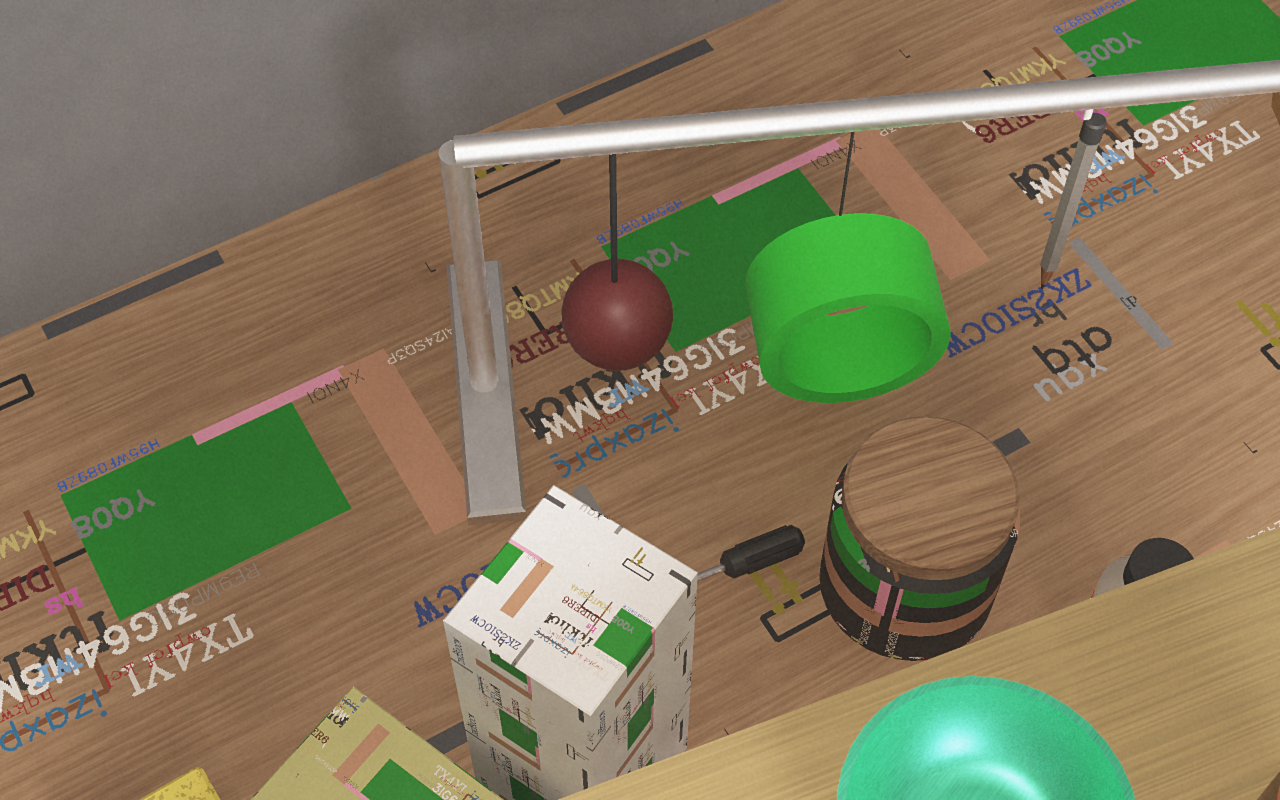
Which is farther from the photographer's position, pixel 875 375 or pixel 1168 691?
pixel 875 375

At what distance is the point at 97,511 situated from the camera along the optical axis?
0.95 m

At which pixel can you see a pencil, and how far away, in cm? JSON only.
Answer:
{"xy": [1072, 194], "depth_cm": 88.9}

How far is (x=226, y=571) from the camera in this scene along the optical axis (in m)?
0.93

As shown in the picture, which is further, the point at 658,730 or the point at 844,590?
the point at 844,590

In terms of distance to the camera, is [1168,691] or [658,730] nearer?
[1168,691]

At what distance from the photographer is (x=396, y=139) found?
3.446 feet

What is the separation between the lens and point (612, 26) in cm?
107.4

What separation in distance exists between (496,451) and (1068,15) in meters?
0.46

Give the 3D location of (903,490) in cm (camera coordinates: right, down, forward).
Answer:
(12.0, 4.1, 84.1)

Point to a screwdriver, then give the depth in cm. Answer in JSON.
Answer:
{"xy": [758, 553], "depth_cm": 91.9}

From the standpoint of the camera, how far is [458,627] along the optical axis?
2.323 ft

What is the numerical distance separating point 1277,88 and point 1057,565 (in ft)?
0.84

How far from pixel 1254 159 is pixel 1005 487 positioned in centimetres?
34.9

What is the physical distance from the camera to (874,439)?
85.6cm

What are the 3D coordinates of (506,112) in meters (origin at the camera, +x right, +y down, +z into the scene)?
(-0.078, -0.169, 1.083)

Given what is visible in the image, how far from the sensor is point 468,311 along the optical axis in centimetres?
91.0

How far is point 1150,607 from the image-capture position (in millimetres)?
644

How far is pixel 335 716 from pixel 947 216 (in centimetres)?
46.2
